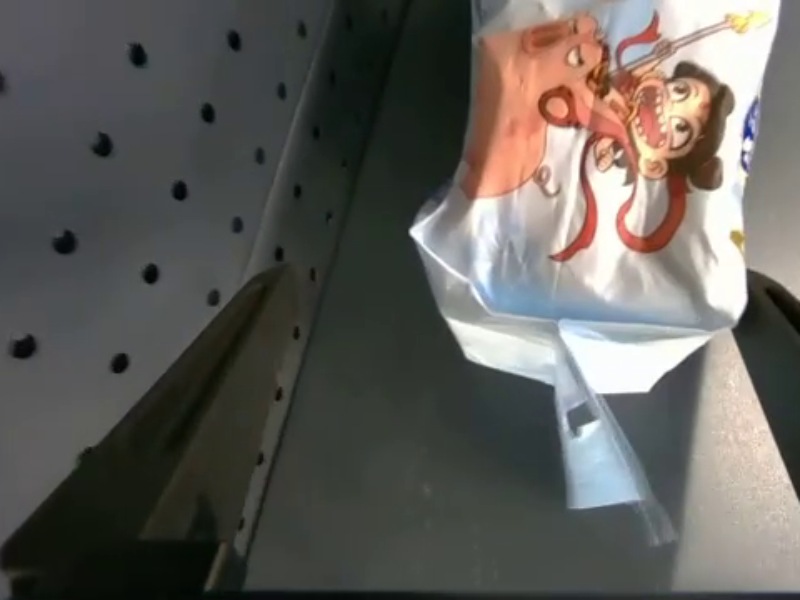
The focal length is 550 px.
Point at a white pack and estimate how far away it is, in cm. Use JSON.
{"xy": [577, 235], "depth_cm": 10.5}
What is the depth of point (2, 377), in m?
0.126
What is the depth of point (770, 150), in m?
0.207
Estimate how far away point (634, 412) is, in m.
0.196
